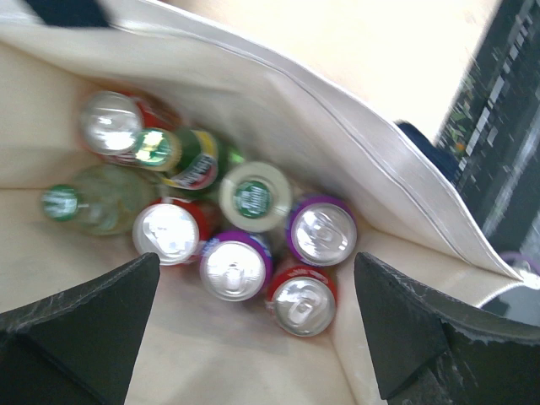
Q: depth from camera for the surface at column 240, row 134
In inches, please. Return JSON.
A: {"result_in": 12.9}
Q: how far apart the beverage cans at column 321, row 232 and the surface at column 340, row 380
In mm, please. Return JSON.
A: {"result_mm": 117}
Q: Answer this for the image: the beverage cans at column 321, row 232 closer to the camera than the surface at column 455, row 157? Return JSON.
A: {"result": true}
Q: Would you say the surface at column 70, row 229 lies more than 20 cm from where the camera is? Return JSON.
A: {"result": true}
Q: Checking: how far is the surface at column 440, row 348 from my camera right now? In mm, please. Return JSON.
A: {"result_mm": 74}
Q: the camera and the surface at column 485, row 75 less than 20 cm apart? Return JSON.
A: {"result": false}
